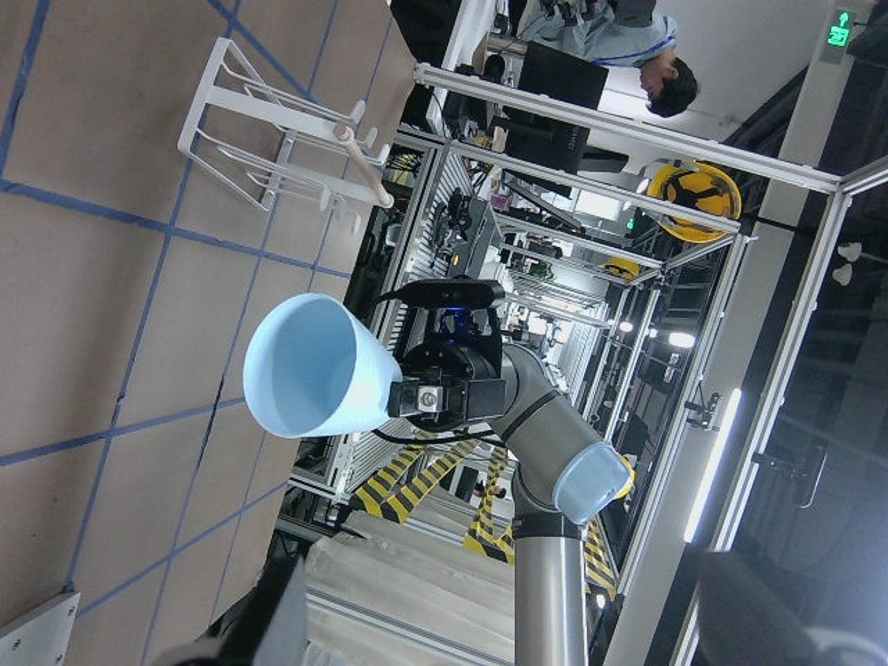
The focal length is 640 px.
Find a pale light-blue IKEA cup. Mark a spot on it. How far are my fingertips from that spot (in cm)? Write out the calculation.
Where the fingertips would meet: pixel (497, 566), depth ≈ 16.0 cm
Pale light-blue IKEA cup: pixel (319, 375), depth ≈ 38.1 cm
Ahead = object depth - fingertip depth = 38.1 - 16.0 = 22.1 cm
Right of the fingertips ≈ -8.8 cm
Down from the fingertips ≈ -3.4 cm
Straight-line distance = √(ahead² + right² + down²) = √(22.1² + (-8.8)² + (-3.4)²) = 24.0 cm
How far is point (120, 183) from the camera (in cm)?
61.6
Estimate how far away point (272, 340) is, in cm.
35.6
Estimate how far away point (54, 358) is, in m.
0.604
